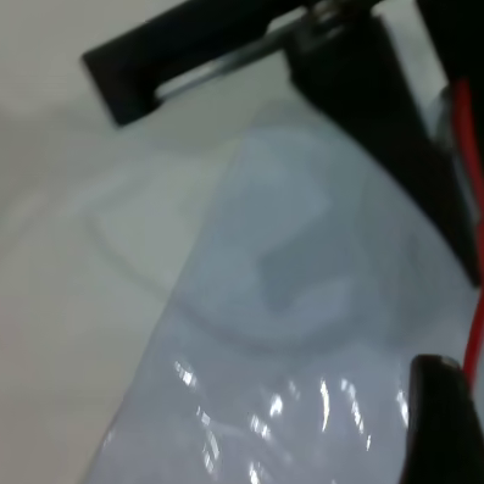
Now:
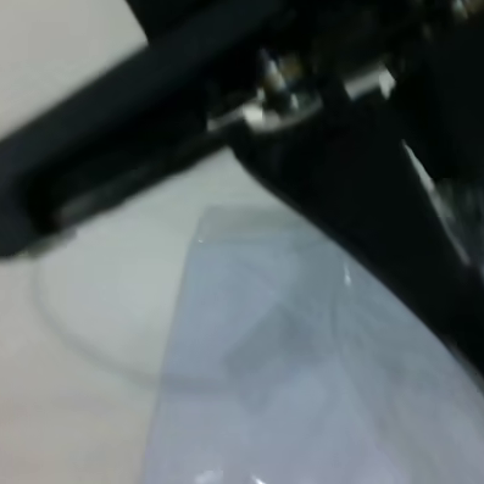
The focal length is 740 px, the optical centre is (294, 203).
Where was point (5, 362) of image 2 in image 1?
[79, 351]
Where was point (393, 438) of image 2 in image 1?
hidden
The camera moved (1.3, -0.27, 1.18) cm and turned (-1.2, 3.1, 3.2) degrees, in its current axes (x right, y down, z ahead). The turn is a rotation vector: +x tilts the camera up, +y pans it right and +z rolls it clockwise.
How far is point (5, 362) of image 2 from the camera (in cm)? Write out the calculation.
Same point in image 1: (79, 351)
Lens distortion: small
Corrected for the turn = (79, 351) rotated by (1.2, -3.1, -3.2) degrees = (44, 350)
Disparity in x = 44 - 5 = 39 px
Pixels from centre = 44 - 294 = -250 px
Depth = (focal length * move right - pixels from centre * move ahead) / disparity = (740 * 1.3 - (-250) * 1.18) / 39 = (962 - (-295)) / 39 = 1257 / 39 = 32.2 cm
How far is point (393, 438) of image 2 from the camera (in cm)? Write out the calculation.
Same point in image 1: hidden, so can't triangulate
Estimated depth ~ 27.8 cm
